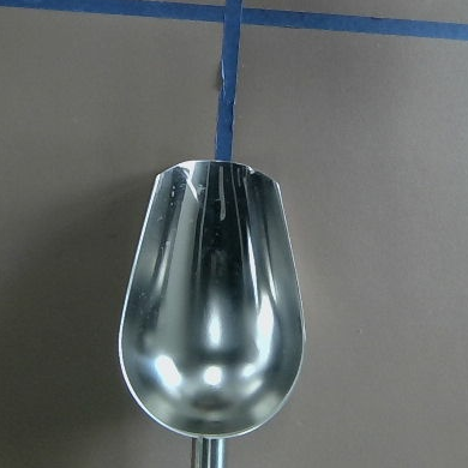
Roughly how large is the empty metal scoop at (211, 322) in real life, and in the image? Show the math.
Real span ~ 15.1 cm
Opposite edges: (211, 161), (211, 438)
Span in the image = 438 - 161 = 277 px
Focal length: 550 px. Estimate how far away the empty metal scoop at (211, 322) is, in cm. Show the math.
Depth = focal length * real span / span in the image = 550 * 15.1 / 277 = 30.0 cm
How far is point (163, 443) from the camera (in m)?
0.33
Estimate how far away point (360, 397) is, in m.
0.33
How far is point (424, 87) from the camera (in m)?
0.34
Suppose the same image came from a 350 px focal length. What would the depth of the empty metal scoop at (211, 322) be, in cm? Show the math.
Depth = focal length * real span / span in the image = 350 * 15.1 / 277 = 19.1 cm
